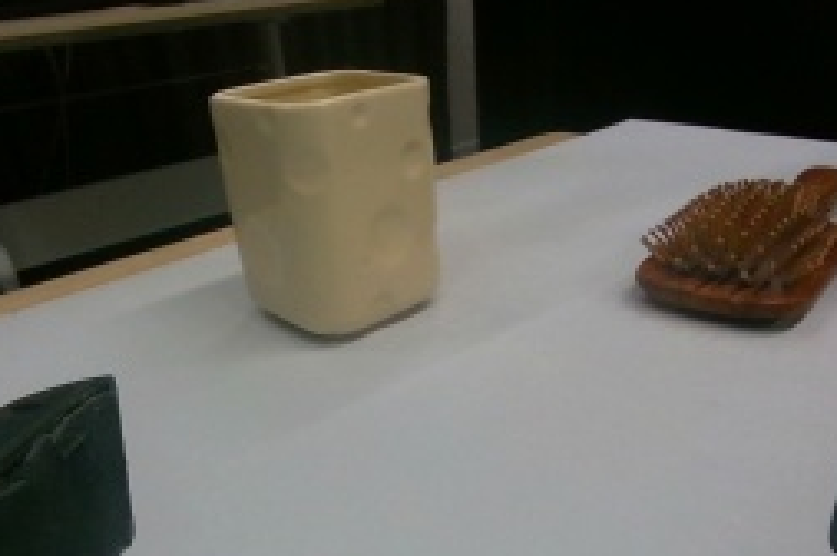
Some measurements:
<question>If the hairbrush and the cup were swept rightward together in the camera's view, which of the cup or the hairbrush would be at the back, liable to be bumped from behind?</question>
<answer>the cup</answer>
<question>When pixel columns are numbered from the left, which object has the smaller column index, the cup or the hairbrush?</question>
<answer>the cup</answer>
